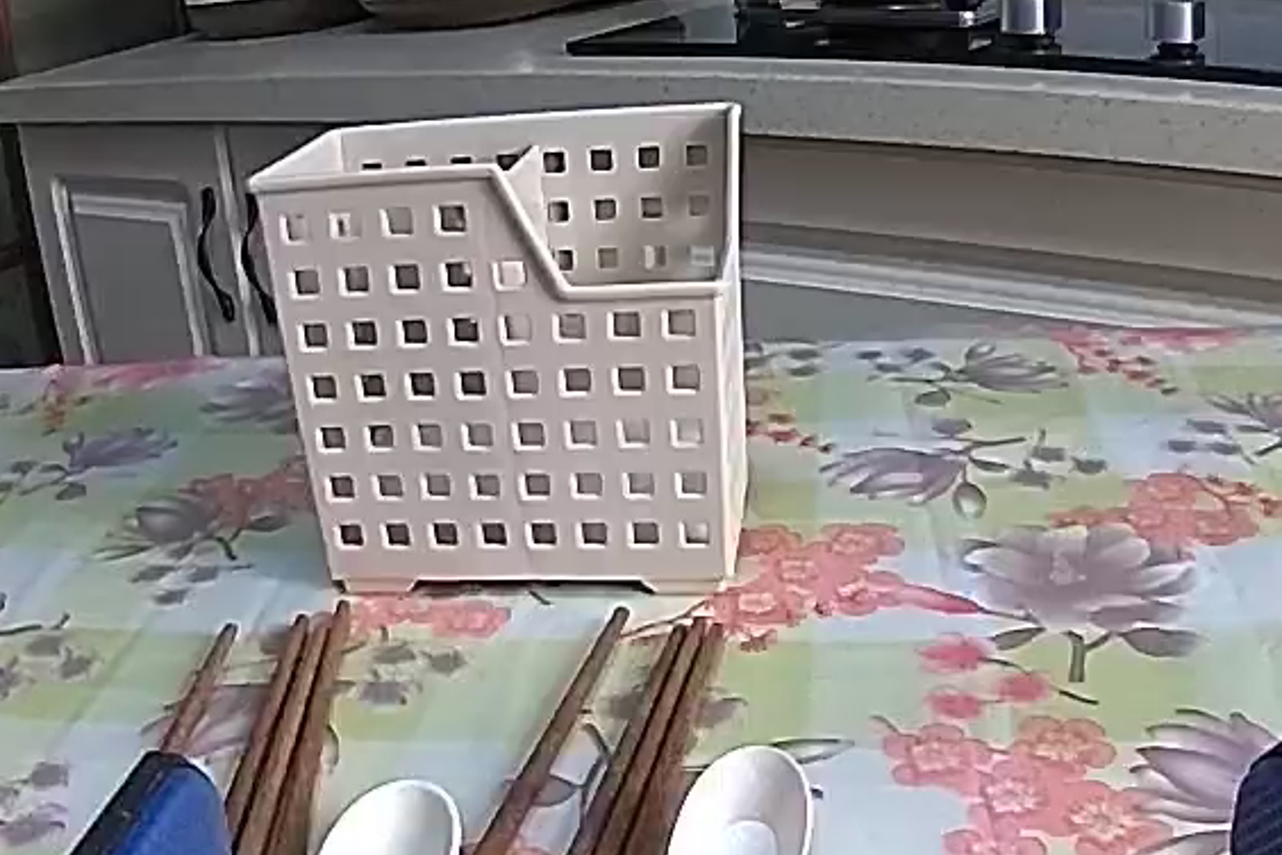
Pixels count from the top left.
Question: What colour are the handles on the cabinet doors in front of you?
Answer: The cabinet door handles are black.

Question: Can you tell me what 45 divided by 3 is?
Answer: It's 15.

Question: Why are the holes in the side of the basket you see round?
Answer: The holes in the basket aren't round; they're square.

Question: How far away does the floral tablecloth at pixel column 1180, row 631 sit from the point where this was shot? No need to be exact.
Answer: The depth of the floral tablecloth at pixel column 1180, row 631 is 423 mm.

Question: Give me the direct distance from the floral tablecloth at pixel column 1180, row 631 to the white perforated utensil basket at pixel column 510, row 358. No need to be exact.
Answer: Measured point to point, the floral tablecloth at pixel column 1180, row 631 and the white perforated utensil basket at pixel column 510, row 358 are 227 mm apart.

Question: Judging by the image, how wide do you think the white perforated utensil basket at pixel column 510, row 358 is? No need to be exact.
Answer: Side to side, the width of the white perforated utensil basket at pixel column 510, row 358 is about 148 mm.

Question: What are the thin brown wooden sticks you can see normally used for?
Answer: Picking up food when eating.

